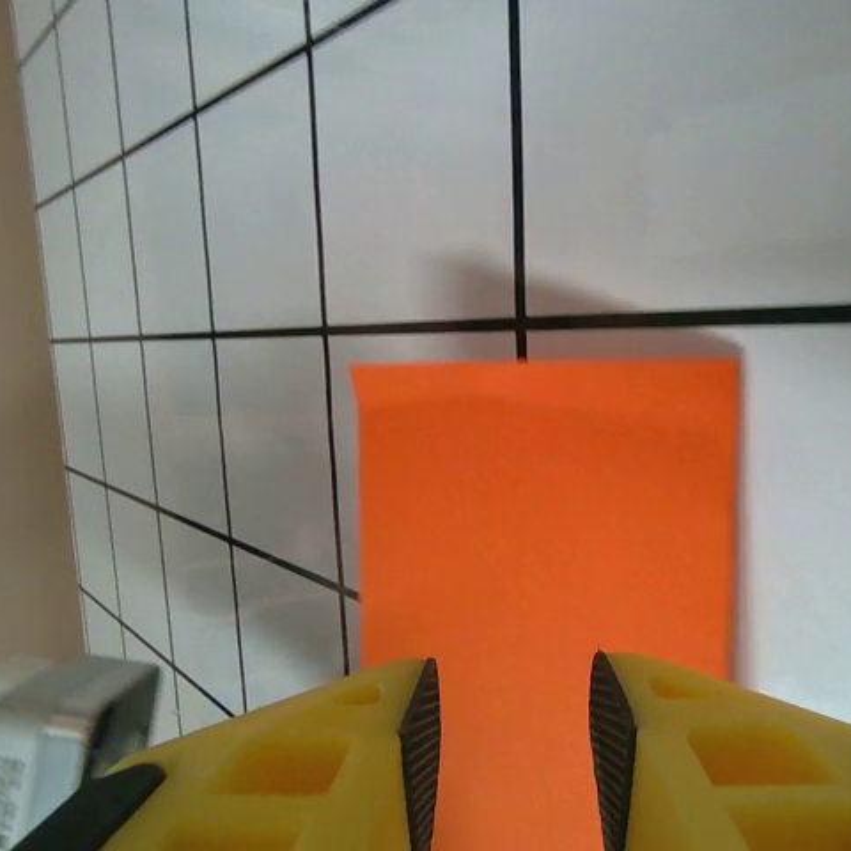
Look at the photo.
If we only count the gripper's forward direction, how far is the orange paper near (x=550, y=504) from the fingertips in cm? Return JSON.
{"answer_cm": 8.8}
Left of the end effector or right of it, where's the orange paper near (x=550, y=504)? Return JSON.
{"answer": "right"}
